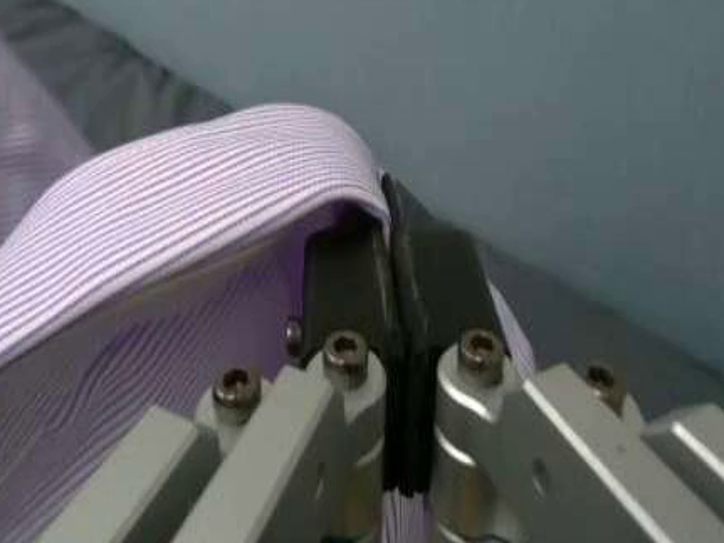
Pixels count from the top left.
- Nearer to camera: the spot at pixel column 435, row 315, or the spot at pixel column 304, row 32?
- the spot at pixel column 435, row 315
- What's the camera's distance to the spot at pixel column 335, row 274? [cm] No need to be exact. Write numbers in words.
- eleven centimetres
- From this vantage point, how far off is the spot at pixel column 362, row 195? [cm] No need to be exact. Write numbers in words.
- twelve centimetres
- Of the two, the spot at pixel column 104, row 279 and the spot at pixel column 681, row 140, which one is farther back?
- the spot at pixel column 681, row 140
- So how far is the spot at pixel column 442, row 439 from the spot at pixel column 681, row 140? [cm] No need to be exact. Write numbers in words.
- forty-four centimetres
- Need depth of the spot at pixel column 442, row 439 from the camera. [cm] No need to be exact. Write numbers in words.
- nine centimetres
